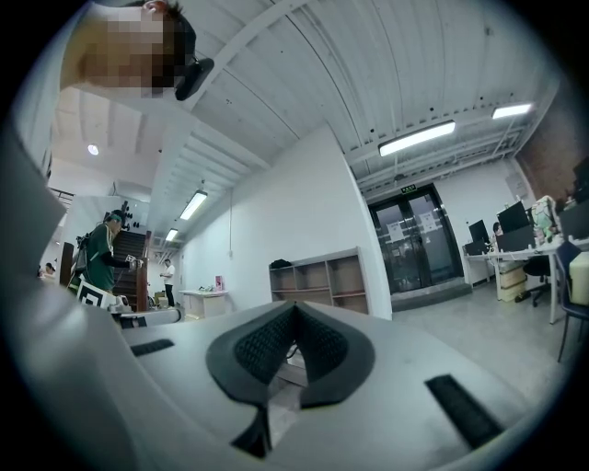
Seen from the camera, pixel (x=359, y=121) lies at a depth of 142.7 centimetres.
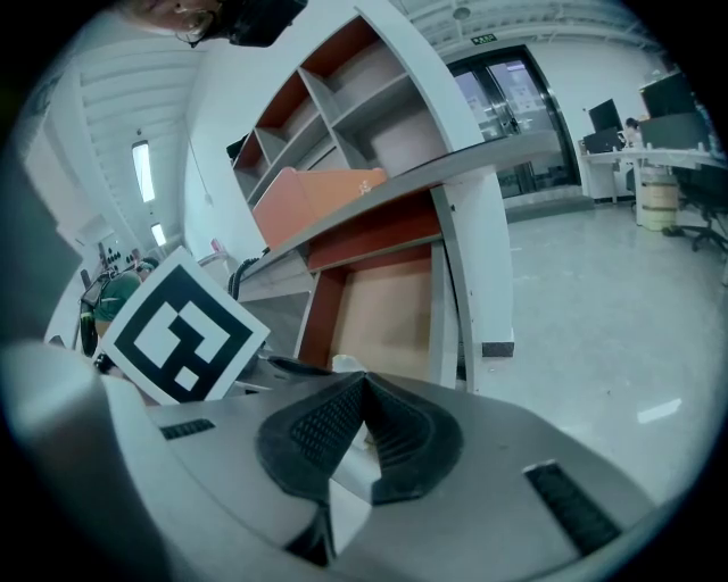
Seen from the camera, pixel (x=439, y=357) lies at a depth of 12.0 centimetres.
